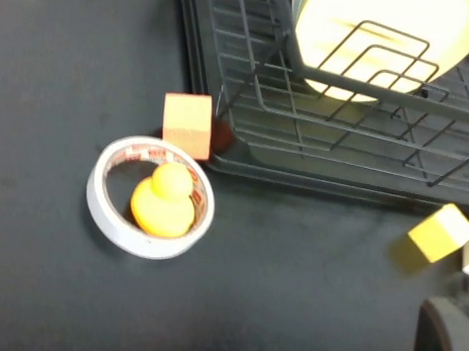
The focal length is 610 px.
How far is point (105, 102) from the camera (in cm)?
48.5
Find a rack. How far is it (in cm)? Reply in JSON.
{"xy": [447, 139], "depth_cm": 69.4}
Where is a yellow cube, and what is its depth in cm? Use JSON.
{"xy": [445, 233], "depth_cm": 55.8}
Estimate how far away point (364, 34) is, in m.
0.583
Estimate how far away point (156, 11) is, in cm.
57.8
